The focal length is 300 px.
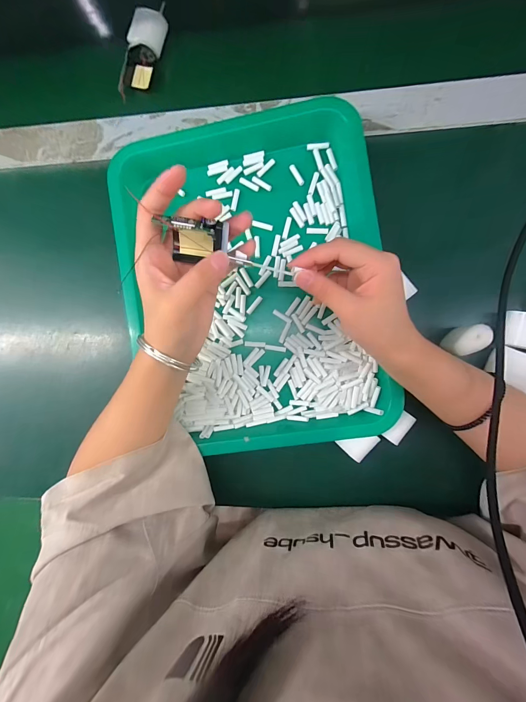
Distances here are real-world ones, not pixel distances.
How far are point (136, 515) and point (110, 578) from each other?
43 millimetres

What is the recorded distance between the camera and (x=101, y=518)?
24.2 cm

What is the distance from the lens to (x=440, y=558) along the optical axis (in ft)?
0.71

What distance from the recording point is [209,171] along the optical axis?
0.32m

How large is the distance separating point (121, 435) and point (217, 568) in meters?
0.14

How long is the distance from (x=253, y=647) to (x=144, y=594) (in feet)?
0.29

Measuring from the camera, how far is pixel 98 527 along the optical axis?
0.781 ft

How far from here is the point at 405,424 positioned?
294 millimetres

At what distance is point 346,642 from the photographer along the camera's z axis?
17.7 cm

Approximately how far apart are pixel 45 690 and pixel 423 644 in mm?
218

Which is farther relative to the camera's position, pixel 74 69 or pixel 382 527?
pixel 74 69

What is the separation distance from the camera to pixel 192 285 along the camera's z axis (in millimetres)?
200

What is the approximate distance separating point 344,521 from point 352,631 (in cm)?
9.1

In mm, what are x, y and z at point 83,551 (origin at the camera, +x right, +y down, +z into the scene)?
(-140, 156, 231)

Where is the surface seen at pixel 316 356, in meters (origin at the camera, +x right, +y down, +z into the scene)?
(0.056, 0.005, 0.309)

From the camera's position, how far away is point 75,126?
348mm

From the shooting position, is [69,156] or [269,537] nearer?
[269,537]

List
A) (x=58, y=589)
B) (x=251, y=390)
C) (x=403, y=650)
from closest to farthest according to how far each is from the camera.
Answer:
(x=403, y=650), (x=58, y=589), (x=251, y=390)

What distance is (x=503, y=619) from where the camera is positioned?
6.68 inches

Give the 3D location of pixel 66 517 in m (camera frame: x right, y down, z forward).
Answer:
(-0.161, 0.136, 0.242)

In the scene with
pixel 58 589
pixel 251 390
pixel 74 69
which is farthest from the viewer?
pixel 74 69

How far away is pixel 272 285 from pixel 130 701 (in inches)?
12.54

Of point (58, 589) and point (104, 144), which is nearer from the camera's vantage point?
point (58, 589)
